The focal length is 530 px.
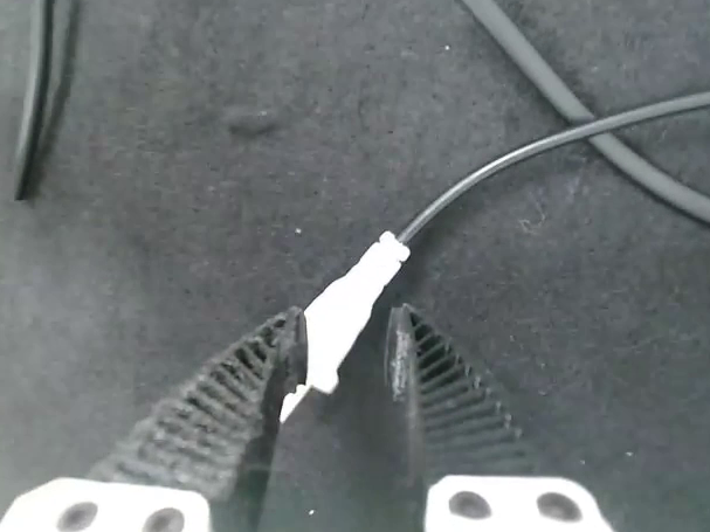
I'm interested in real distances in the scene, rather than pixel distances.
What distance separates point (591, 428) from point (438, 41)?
0.101 m

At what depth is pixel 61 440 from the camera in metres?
0.167

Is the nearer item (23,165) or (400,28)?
(400,28)

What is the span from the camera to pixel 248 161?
5.46 inches

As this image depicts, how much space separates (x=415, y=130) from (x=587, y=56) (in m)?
0.041

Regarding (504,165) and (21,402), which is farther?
(21,402)

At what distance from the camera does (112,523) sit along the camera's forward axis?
0.073 meters

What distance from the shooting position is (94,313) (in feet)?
0.513

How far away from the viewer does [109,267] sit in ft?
0.501

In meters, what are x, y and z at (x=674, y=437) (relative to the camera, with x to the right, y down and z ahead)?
(0.076, 0.041, 0.129)

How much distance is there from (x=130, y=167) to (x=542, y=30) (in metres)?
0.110

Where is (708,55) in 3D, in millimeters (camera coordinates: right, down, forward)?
(76, -45, 114)

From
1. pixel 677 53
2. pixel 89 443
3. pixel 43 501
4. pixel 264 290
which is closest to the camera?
pixel 43 501

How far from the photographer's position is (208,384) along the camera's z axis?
4.09 inches

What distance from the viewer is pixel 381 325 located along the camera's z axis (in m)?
0.136

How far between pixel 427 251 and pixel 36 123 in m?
0.116

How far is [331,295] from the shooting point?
13.0 centimetres
